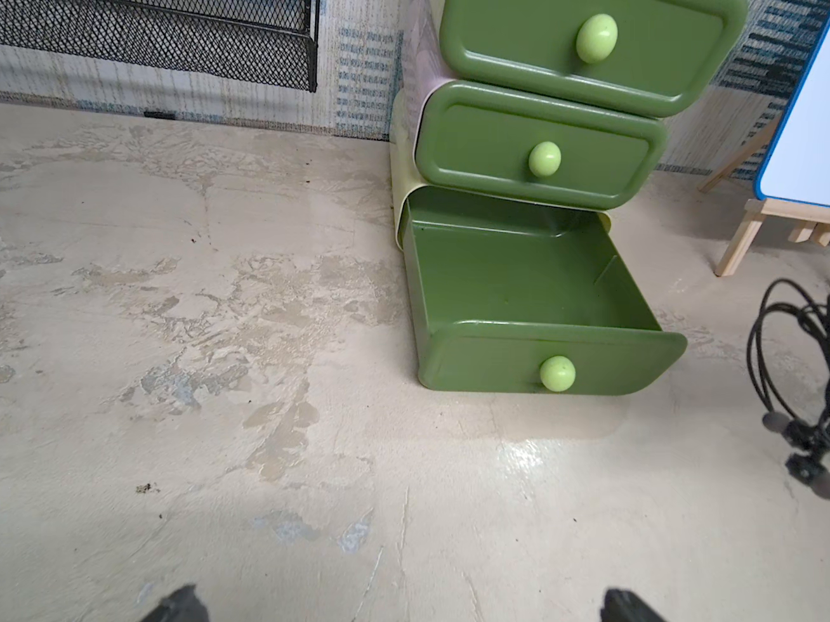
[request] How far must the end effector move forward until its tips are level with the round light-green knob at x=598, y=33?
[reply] 0.253 m forward.
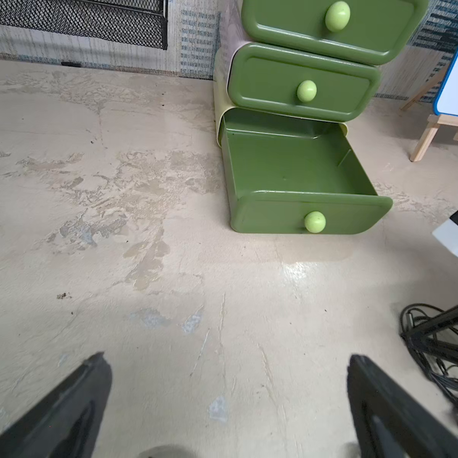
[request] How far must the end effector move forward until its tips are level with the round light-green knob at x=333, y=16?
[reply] 0.252 m forward.
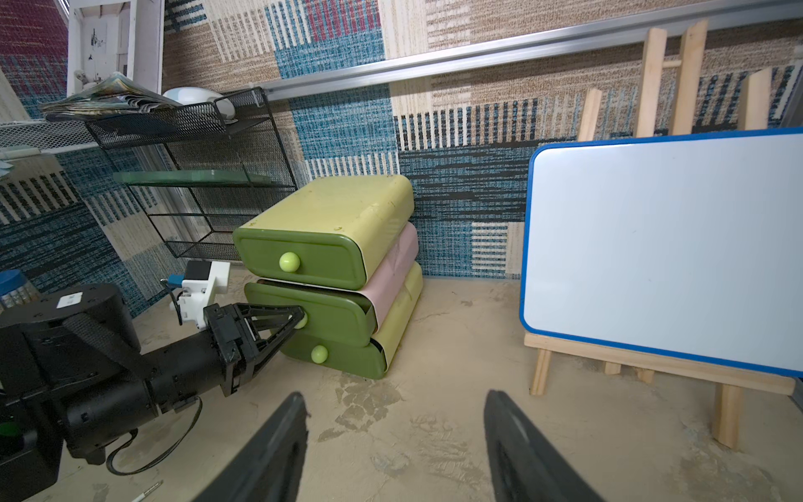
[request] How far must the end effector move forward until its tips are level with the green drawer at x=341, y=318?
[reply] 0.229 m forward.
